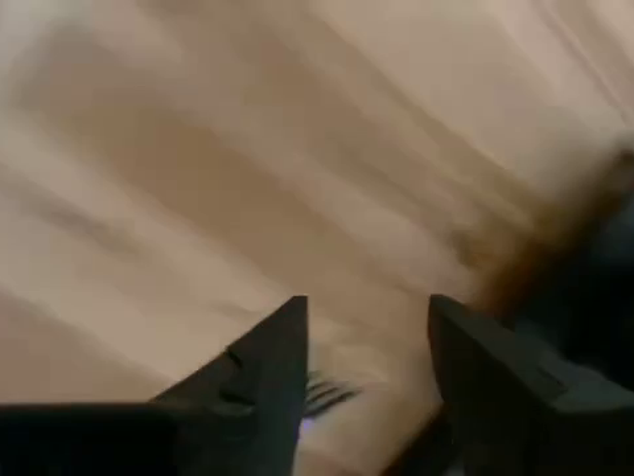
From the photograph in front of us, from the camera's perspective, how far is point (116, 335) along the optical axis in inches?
6.23

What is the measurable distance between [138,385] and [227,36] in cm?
13.0

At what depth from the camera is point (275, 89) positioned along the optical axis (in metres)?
0.139

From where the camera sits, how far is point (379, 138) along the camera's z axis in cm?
14.8

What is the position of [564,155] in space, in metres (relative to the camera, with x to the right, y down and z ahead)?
(0.095, -0.032, 0.160)

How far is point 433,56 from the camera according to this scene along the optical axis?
0.142m

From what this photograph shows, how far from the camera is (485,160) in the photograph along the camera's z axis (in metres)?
0.157

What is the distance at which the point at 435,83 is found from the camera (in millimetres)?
145

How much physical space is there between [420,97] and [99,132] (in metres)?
0.105

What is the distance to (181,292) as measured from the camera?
0.514 ft

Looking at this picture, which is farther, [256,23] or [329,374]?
[329,374]

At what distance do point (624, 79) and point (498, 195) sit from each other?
0.062 meters

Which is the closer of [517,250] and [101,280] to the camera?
[101,280]

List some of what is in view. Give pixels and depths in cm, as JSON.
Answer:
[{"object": "tines", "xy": [325, 394], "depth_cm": 18.0}]

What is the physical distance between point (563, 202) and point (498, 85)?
56 millimetres

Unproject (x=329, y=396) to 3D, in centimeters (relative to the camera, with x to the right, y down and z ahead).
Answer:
(0.6, 6.7, 18.1)

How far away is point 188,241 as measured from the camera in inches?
5.94
